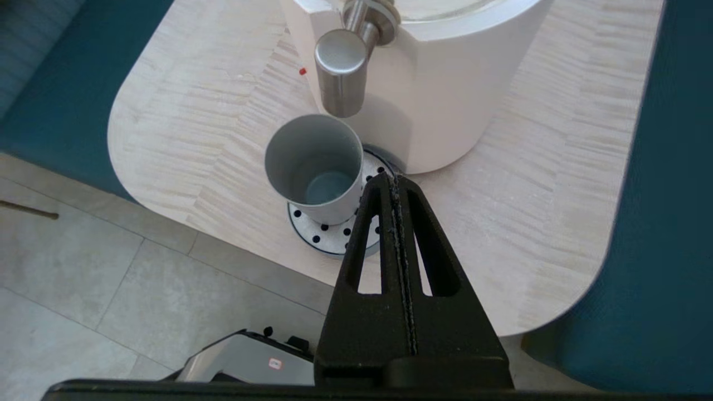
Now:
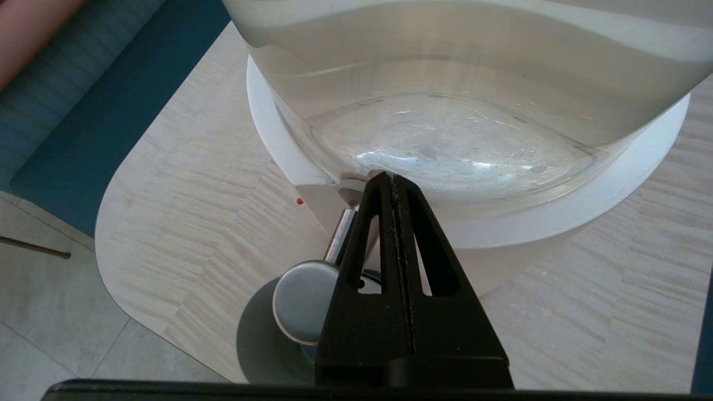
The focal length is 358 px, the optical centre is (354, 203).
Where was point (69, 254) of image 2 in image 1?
[56, 214]
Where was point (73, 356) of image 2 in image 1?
[76, 307]
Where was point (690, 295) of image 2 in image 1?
[617, 150]
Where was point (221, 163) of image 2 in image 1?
[218, 77]
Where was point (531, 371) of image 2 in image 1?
[495, 217]
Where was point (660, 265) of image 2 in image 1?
[596, 130]
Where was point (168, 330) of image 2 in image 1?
[187, 219]
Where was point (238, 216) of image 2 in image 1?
[239, 121]
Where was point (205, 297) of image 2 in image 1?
[217, 190]
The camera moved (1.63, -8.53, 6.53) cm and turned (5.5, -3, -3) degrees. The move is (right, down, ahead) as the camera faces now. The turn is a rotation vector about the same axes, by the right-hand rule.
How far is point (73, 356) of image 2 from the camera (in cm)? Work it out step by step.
Same point in image 1: (76, 307)
Lens distortion: small
With the camera's turn undone = (76, 307) rotated by (-5.5, 3, 3) degrees = (91, 326)
Disparity in y = 326 − 356 = -30 px
Pixels from centre = 326 − 203 = 123 px
Depth = (focal length × move down − pixels from centre × move ahead) ÷ disparity = (358 × (-8.53) − 123 × 6.53) ÷ (-30) = (-3053.74 − 803.19) ÷ (-30) = -3856.93 ÷ (-30) = 128.6 cm
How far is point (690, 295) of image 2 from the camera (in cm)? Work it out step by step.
Same point in image 1: (617, 150)
Lens distortion: too large to triangulate
Depth by eye ≈ 30.1 cm
